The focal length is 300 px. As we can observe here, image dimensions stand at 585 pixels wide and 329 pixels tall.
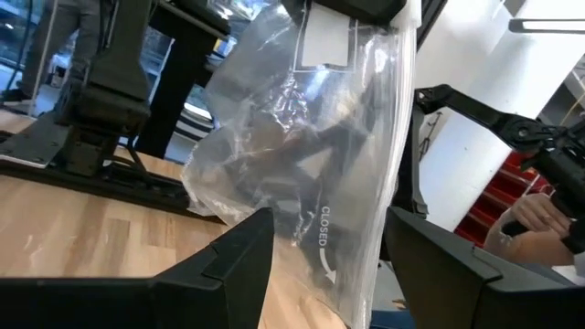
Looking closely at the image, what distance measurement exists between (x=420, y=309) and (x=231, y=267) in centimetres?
5.2

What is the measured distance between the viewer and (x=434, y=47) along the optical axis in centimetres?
256.8

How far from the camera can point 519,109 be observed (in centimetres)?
252.1

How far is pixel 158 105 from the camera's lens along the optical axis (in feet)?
2.460

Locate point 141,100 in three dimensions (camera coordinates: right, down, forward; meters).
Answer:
(-0.202, -0.087, 0.386)

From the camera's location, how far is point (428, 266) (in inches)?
2.91

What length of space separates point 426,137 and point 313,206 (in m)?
3.430

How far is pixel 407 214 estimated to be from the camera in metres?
0.092

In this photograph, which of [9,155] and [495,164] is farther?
[495,164]

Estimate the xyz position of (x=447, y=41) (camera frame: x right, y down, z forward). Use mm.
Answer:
(1322, -1094, 2550)

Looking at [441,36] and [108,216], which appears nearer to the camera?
[108,216]

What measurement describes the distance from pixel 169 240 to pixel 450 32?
288.6cm

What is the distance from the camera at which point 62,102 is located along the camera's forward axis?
1.199 ft

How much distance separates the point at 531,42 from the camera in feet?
7.871

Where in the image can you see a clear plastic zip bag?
[311, 156]

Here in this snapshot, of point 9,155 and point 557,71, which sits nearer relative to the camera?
point 9,155

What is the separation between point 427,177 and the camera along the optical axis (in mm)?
2997

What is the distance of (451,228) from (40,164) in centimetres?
335.9
